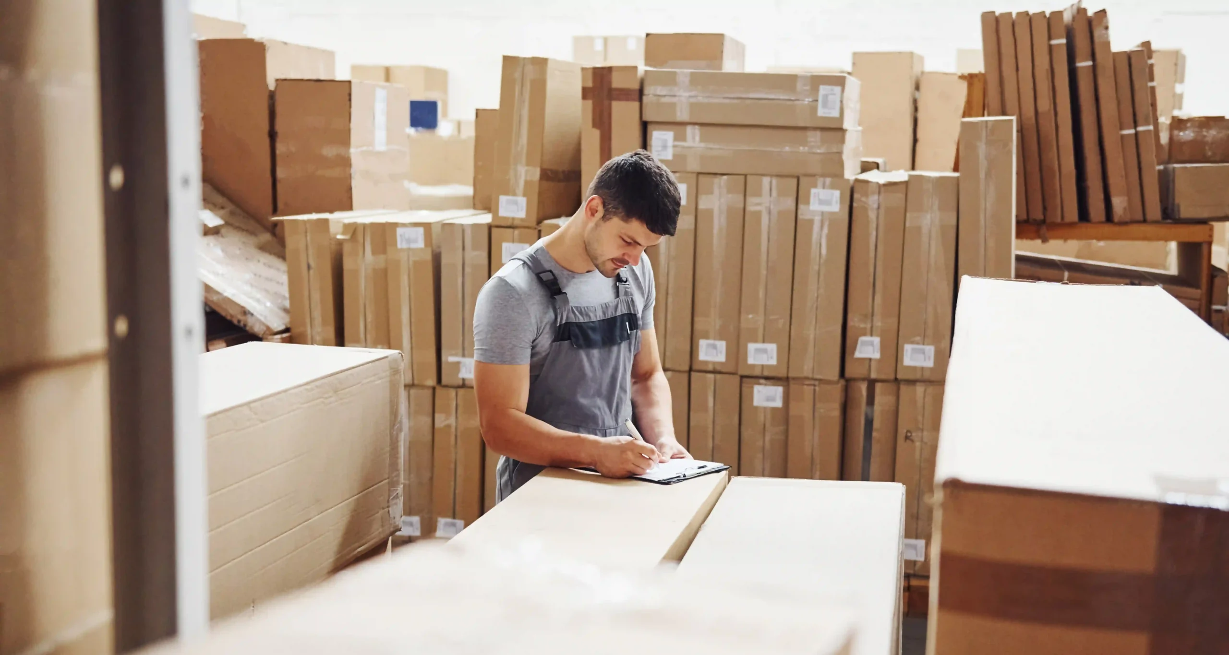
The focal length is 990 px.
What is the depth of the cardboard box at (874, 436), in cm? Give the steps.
Edges: (872, 380), (867, 481)
Physical size: about 39.0 cm
Size in pixels = sqrt((872 - 867)^2 + (481 - 380)^2) = 101 px
Distance = focal length * physical size / size in pixels = 990 * 39.0 / 101 = 382.3 cm
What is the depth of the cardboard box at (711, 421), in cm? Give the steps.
Edges: (716, 373), (714, 461)
Physical size: about 34.3 cm
Size in pixels = sqrt((716 - 714)^2 + (461 - 373)^2) = 88 px
Distance = focal length * physical size / size in pixels = 990 * 34.3 / 88 = 385.9 cm
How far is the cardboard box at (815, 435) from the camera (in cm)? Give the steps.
Edges: (815, 379), (813, 478)
Physical size: about 38.4 cm
Size in pixels = sqrt((815 - 813)^2 + (478 - 379)^2) = 99 px
Distance = focal length * physical size / size in pixels = 990 * 38.4 / 99 = 384.0 cm
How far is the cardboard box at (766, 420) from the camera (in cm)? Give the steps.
Edges: (764, 378), (762, 476)
Physical size: about 38.2 cm
Size in pixels = sqrt((764 - 762)^2 + (476 - 378)^2) = 98 px
Distance = focal length * physical size / size in pixels = 990 * 38.2 / 98 = 385.9 cm
